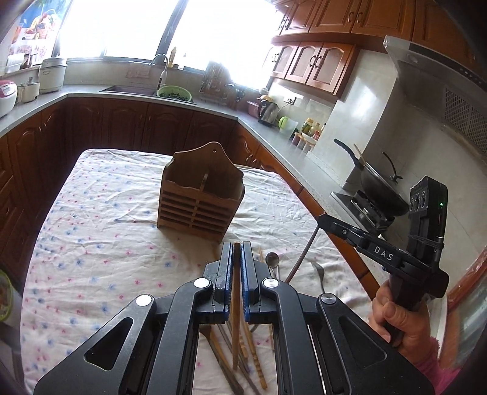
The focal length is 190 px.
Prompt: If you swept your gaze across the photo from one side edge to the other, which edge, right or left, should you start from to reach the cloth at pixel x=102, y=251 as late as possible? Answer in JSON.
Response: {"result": "right"}

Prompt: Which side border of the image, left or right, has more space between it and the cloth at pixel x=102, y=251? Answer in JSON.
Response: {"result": "right"}

